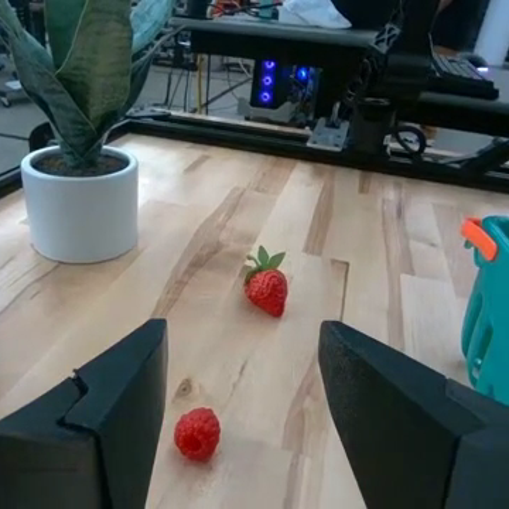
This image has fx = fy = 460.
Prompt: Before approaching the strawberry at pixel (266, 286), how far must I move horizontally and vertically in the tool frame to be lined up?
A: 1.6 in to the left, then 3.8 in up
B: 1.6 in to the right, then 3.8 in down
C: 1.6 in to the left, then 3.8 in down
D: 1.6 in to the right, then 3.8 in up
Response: B

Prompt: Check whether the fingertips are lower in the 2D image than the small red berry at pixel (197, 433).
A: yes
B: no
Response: B

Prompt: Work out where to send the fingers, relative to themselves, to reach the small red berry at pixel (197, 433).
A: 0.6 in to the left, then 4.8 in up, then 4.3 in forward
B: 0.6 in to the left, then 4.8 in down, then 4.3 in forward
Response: B

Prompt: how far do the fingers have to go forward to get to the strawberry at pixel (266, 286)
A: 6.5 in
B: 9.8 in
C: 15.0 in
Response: B

